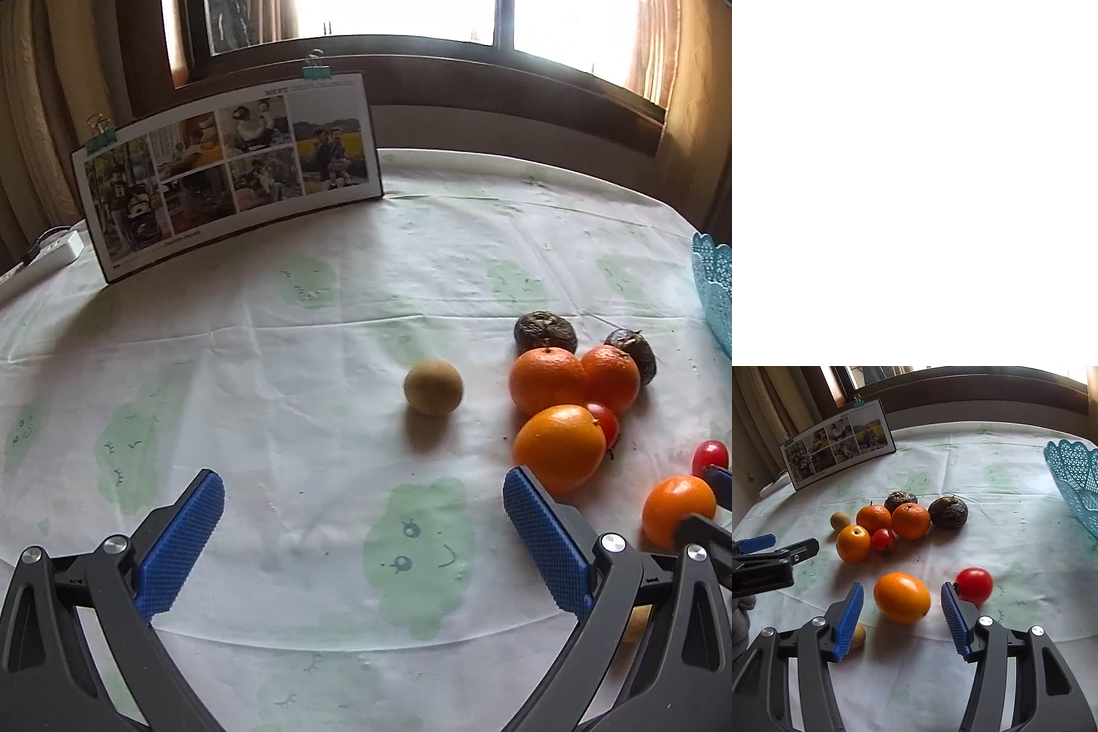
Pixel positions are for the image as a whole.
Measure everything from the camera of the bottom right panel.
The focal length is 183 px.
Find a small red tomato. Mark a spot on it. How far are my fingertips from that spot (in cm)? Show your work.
Where the fingertips would meet: at (901, 591), depth ≈ 12.9 cm
Small red tomato: at (883, 540), depth ≈ 17.3 cm
Forward = object depth - fingertip depth = 17.3 - 12.9 = 4.4 cm
Right of the fingertips ≈ -1.7 cm
Down from the fingertips ≈ -3.8 cm
Distance = √(forward² + right² + down²) = √(4.4² + (-1.7)² + (-3.8)²) = 6.1 cm
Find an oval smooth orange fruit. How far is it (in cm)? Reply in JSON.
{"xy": [902, 597], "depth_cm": 11.5}
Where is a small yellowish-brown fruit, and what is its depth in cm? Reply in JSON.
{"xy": [859, 635], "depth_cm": 12.2}
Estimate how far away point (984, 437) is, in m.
0.33
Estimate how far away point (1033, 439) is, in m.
0.28
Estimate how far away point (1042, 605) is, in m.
0.10
